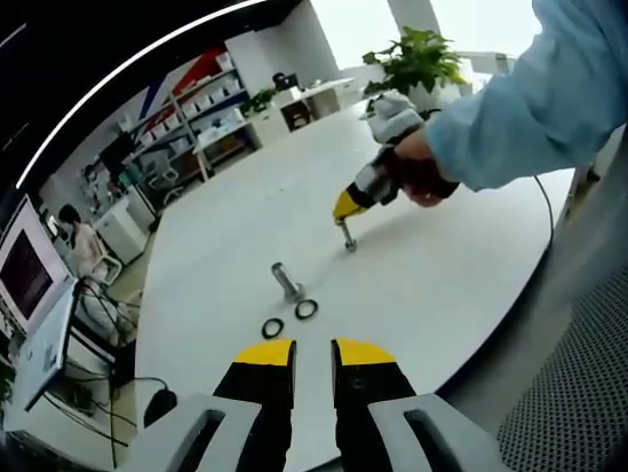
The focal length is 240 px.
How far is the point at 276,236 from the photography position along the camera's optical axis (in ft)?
1.641

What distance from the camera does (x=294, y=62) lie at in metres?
4.635

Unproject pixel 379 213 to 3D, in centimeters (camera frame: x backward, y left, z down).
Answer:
(-43.5, -12.1, -4.1)

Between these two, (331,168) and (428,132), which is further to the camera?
(331,168)

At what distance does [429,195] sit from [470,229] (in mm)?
121

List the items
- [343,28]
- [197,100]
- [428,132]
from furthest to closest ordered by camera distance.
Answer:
[197,100], [343,28], [428,132]

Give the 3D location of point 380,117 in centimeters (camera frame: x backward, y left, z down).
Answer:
(-29.3, -9.1, -16.1)

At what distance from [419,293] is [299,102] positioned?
4485 mm

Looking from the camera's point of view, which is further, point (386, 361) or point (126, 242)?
point (126, 242)

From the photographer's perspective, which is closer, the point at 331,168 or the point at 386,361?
the point at 386,361

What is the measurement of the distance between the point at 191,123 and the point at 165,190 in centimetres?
163.4

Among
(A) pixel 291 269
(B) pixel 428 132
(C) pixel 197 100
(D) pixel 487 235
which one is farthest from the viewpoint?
(C) pixel 197 100

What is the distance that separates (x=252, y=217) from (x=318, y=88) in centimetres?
331.9

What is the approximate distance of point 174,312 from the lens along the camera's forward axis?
1.408 feet

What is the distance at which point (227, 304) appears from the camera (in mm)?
396

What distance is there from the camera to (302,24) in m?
3.589

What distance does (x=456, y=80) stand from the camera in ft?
2.386

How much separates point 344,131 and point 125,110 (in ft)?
19.498

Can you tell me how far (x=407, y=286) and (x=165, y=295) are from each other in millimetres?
520

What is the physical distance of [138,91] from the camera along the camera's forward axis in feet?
12.296

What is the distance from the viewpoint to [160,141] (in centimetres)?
432.0

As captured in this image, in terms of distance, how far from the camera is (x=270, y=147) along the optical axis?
112.2 centimetres

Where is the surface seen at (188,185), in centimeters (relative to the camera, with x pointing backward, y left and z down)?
(-442.0, 258.8, -104.3)
